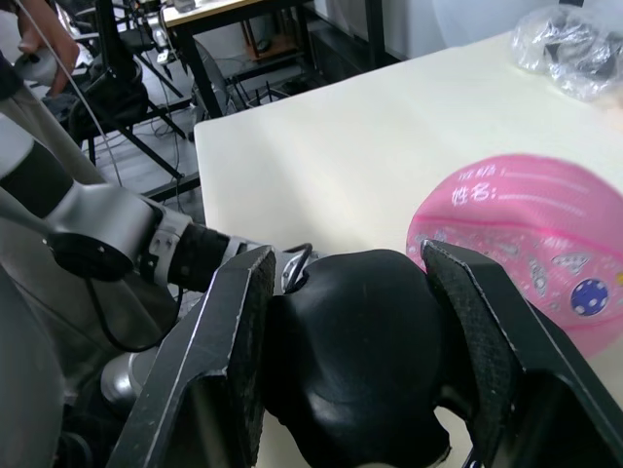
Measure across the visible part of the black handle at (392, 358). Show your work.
Actual size ≈ 4.1 cm
Edge pixels: (264, 358), (468, 358)
Size in the image = 468 − 264 = 204 px
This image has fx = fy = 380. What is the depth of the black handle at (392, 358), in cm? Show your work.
Depth = focal length × actual size / size in the image = 380 × 4.1 / 204 = 7.6 cm
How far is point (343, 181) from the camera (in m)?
0.58
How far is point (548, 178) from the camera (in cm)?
26.5
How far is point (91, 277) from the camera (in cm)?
32.8
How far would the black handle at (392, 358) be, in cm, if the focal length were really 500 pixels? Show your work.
Depth = focal length × actual size / size in the image = 500 × 4.1 / 204 = 10.0 cm
